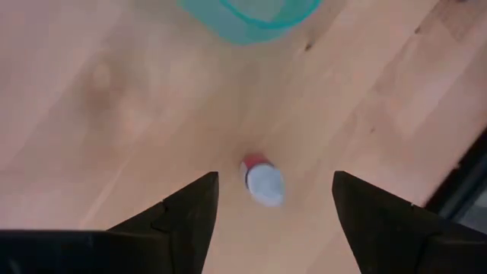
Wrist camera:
[INFO] the small bottle width, estimated (inches): 0.7
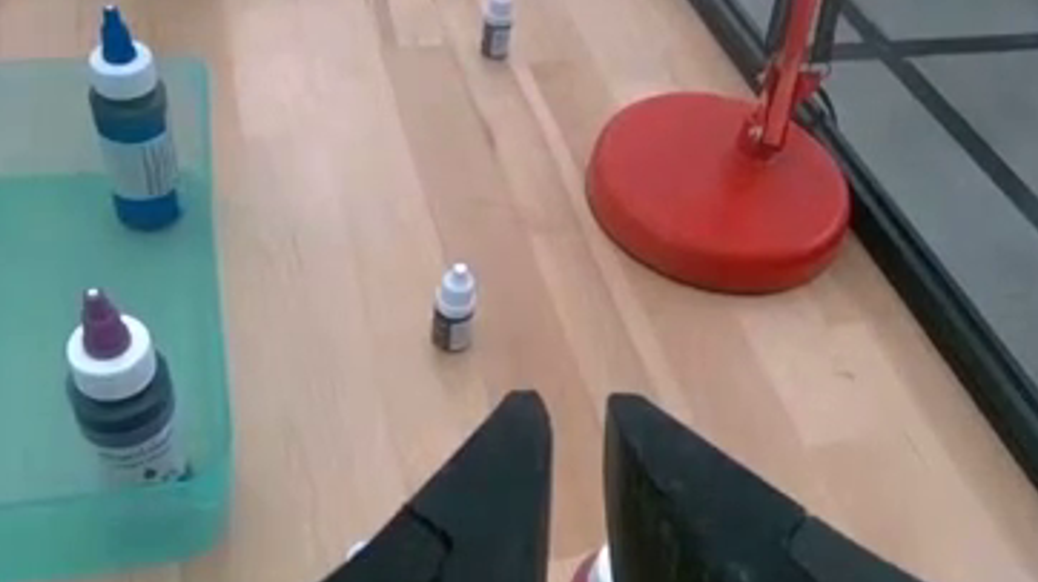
[INFO] the bigger blue bottle width, estimated (inches): 1.2
